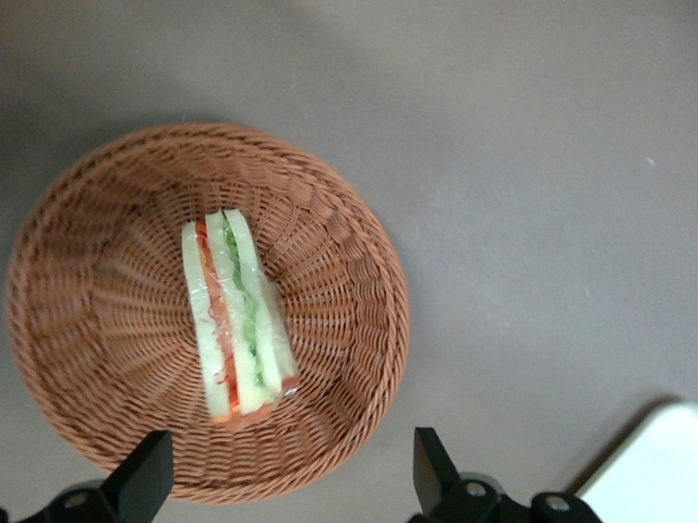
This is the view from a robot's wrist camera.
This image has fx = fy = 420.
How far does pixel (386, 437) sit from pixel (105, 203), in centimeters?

31 cm

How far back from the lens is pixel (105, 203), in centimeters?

31 cm

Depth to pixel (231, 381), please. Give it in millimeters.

245 mm

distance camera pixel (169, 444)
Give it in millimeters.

139 mm

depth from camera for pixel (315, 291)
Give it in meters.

0.34 m

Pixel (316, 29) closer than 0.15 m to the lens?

no

